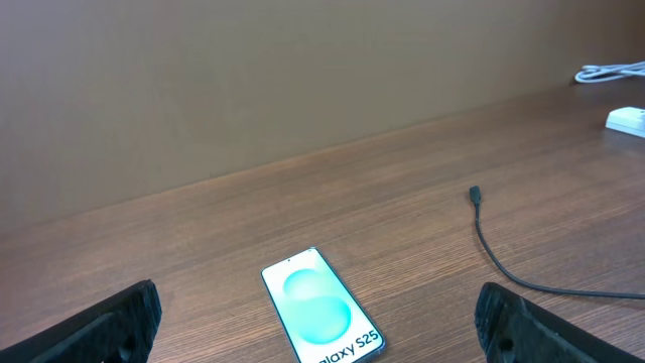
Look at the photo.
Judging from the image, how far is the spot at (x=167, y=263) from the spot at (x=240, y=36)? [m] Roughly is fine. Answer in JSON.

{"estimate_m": 0.36}

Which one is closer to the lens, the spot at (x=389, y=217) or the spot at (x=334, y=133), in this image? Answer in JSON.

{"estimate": "spot at (x=389, y=217)"}

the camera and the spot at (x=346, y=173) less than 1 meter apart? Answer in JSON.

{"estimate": true}

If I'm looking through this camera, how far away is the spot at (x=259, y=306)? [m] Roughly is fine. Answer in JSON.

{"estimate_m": 0.32}

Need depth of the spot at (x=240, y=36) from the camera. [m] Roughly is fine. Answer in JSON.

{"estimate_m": 0.53}

